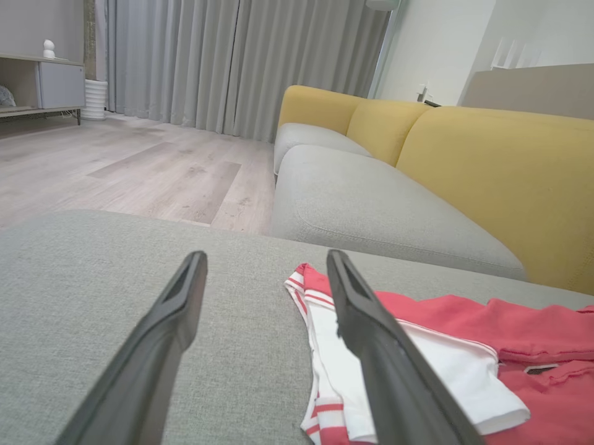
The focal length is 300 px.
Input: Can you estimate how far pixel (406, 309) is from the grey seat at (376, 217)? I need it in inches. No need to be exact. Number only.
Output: 17
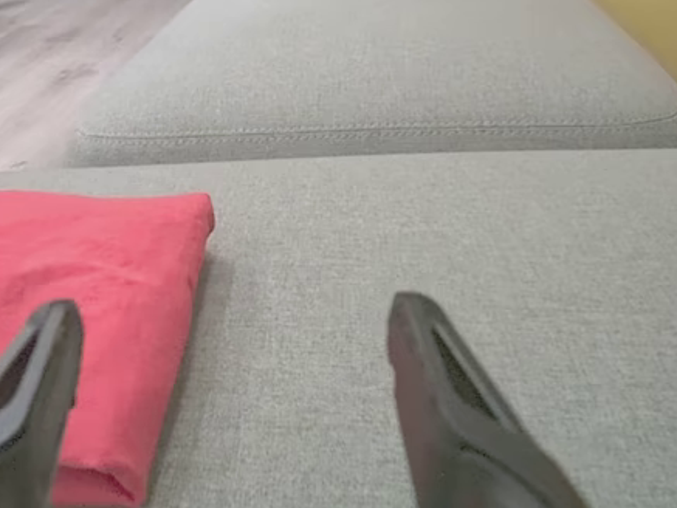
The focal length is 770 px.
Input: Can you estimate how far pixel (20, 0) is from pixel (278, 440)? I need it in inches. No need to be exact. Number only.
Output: 132
